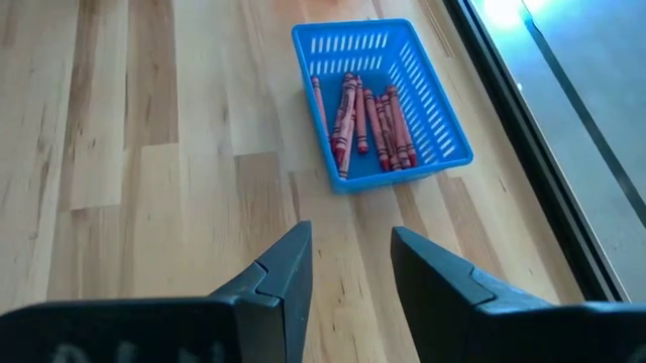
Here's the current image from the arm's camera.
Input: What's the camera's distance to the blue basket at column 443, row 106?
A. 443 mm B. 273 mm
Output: B.
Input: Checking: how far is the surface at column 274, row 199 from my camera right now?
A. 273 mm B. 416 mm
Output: A.
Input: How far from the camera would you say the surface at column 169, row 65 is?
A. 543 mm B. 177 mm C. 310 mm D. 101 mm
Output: C.
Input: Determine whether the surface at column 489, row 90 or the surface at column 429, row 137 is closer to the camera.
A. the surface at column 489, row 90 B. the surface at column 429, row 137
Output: B.
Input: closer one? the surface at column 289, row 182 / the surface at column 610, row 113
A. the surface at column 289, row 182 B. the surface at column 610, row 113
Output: A.
